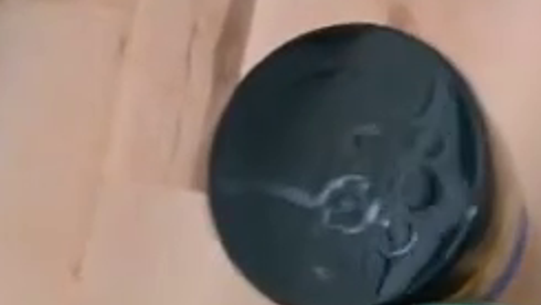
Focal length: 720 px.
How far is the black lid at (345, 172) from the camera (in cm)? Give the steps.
Actual span ≈ 4.3 cm
Opposite edges: (210, 206), (487, 137)
Span in the image = sqrt((487 - 210)^2 + (206 - 137)^2) = 285 px
Depth = focal length * actual span / span in the image = 720 * 4.3 / 285 = 10.9 cm
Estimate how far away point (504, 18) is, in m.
0.217
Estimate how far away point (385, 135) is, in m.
0.105
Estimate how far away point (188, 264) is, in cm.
23.5
